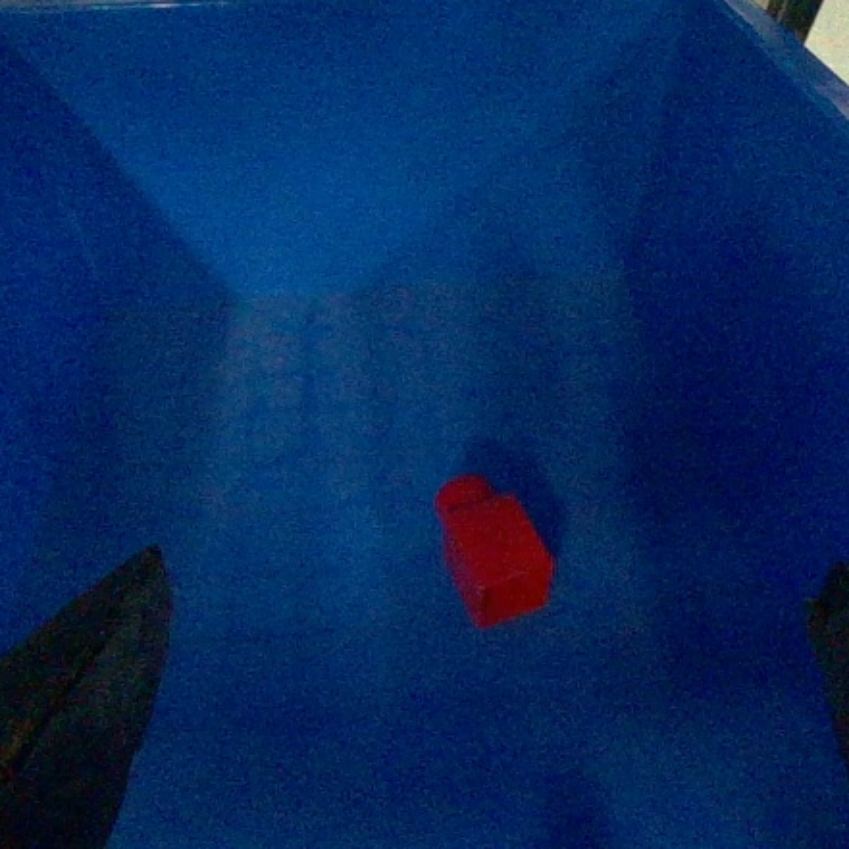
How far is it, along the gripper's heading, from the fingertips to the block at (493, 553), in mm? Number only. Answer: 155
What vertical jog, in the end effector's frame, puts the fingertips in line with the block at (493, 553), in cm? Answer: down 13.1
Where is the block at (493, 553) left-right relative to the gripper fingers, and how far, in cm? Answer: right 1.6
